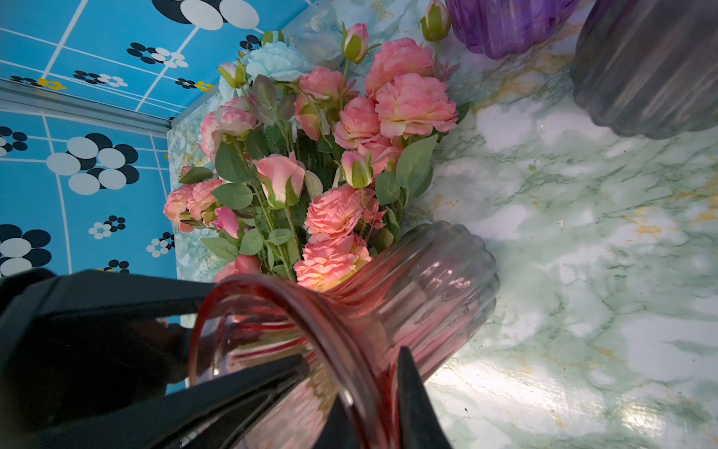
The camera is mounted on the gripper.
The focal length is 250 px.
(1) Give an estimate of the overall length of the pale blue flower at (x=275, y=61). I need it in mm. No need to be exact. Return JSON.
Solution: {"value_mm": 73}
